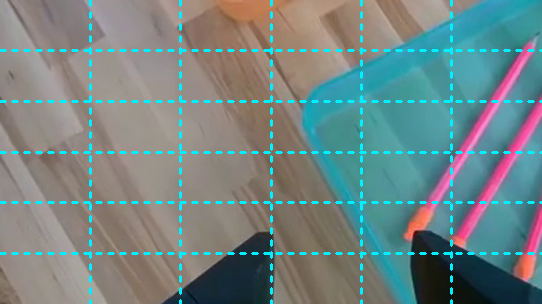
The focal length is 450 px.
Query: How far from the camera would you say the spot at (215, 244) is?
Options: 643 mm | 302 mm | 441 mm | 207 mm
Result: 302 mm
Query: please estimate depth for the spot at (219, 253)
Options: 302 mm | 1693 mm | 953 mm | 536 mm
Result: 302 mm
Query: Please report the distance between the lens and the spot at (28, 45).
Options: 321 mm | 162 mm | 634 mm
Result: 321 mm
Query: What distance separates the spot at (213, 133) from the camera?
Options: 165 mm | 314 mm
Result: 314 mm
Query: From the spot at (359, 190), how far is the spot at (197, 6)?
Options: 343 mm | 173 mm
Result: 173 mm
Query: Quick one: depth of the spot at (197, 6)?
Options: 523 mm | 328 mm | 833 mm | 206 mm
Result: 328 mm
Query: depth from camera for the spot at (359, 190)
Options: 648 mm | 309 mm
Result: 309 mm
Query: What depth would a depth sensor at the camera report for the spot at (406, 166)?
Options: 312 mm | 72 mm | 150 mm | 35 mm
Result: 312 mm
